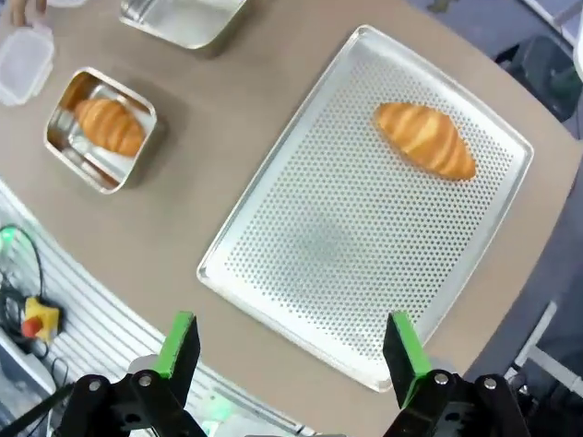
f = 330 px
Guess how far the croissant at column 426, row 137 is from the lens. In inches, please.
Maybe 14.0 in.
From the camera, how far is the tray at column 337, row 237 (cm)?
41.5 cm, roughly.
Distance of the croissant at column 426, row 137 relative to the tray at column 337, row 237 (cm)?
16.4 cm
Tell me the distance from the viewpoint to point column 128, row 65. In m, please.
I'd say 0.433 m.
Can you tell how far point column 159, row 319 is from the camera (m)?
Estimated at 0.439 m.
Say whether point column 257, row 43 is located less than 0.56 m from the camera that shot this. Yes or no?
Yes.
